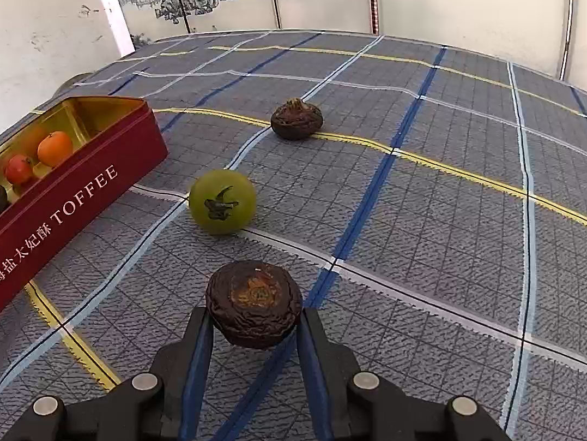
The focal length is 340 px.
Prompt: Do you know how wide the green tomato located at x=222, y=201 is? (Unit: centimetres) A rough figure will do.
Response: Maybe 4 cm.

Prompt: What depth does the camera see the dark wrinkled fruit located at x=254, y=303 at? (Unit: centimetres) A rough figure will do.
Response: The dark wrinkled fruit located at x=254, y=303 sits about 11 cm away.

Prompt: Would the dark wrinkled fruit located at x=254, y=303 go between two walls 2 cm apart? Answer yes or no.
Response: no

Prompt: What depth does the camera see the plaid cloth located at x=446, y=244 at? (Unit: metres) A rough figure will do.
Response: 0.16 m or so.

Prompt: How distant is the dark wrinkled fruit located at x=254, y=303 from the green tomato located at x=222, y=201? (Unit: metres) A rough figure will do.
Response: It comes to 0.07 m.

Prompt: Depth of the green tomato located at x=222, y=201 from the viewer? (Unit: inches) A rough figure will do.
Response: Depth: 7 in.

